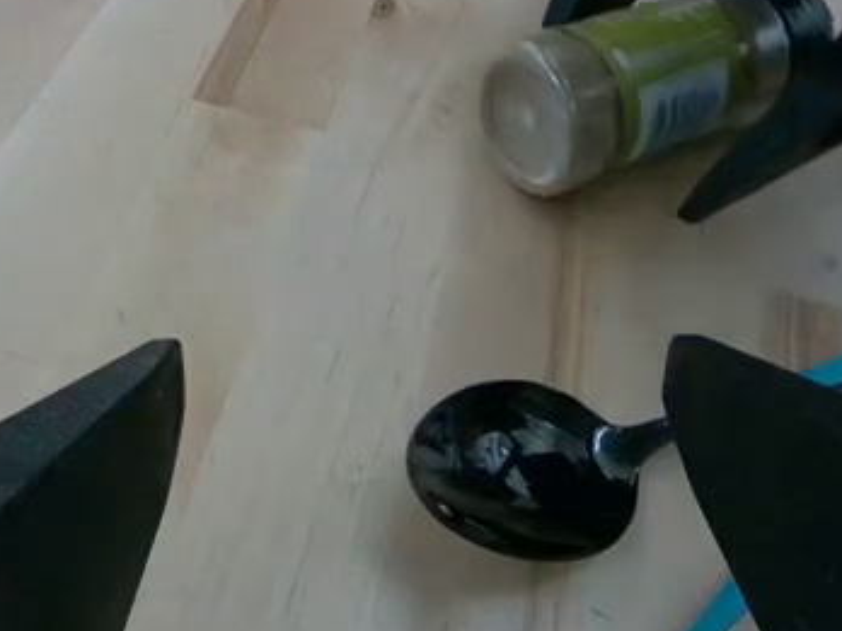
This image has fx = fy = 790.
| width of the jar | 4.2 cm |
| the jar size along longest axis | 10.9 cm |
